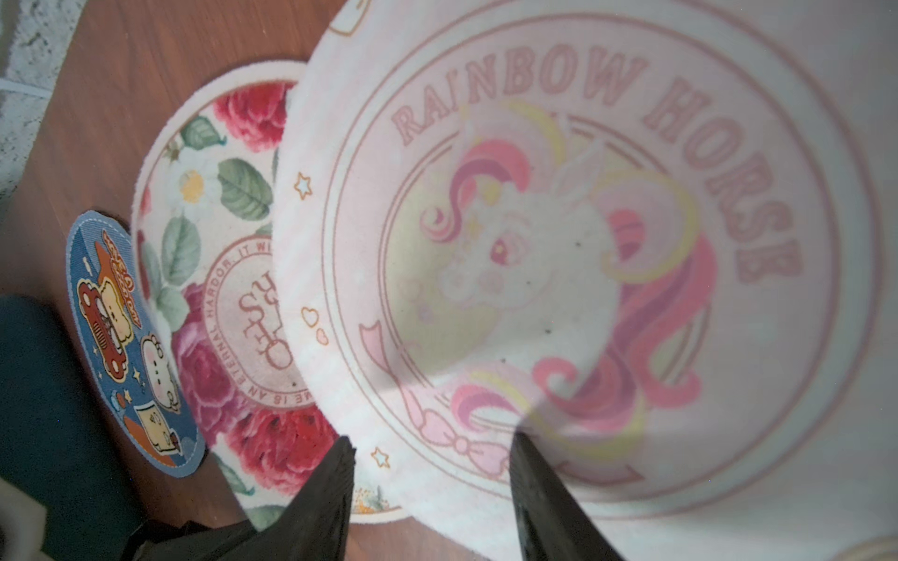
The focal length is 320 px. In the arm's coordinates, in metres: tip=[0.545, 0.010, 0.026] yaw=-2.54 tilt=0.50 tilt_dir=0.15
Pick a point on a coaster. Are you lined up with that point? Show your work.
Coaster: at (126, 353)
Where the gripper would land: (452, 430)
Error right in the picture ≈ -0.249 m
Error up in the picture ≈ -0.033 m (measured in the arm's xy plane; from this camera angle, the point appears above the landing spot)
Picture right, in the arm's axes = (cos(yaw), sin(yaw)) = (cos(-2.54), sin(-2.54)) = (-0.824, -0.566)
Picture up, in the arm's axes = (-sin(yaw), cos(yaw)) = (0.566, -0.824)
Move = error right * picture right + error up * picture up = -0.249 * (-0.824, -0.566) + (-0.033) * (0.566, -0.824) = (0.186, 0.168) m
Target = tip + move = (0.545, 0.010) + (0.186, 0.168) = (0.731, 0.178) m
Distance to move = sqrt(0.186^2 + 0.168^2) = 0.251 m
Lined up (within 0.02 m)? 0.251 >= 0.02, so no
